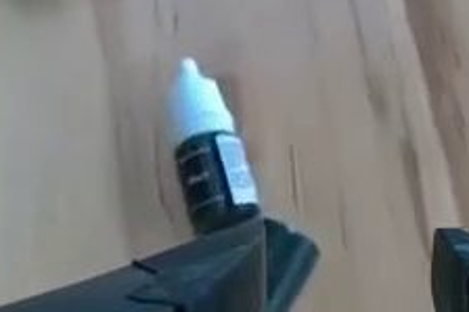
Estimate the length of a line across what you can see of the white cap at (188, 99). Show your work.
Actual size ≈ 1.4 cm
Edges: (170, 104), (221, 92)
Size in pixels = sqrt((221 - 170)^2 + (104 - 92)^2) = 52 px
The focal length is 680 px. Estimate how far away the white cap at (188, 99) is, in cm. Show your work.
Depth = focal length * actual size / size in pixels = 680 * 1.4 / 52 = 18.3 cm
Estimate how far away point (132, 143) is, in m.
0.196
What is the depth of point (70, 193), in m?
0.190
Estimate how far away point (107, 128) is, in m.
0.197
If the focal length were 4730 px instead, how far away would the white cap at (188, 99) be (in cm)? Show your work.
Depth = focal length * actual size / size in pixels = 4730 * 1.4 / 52 = 127.3 cm
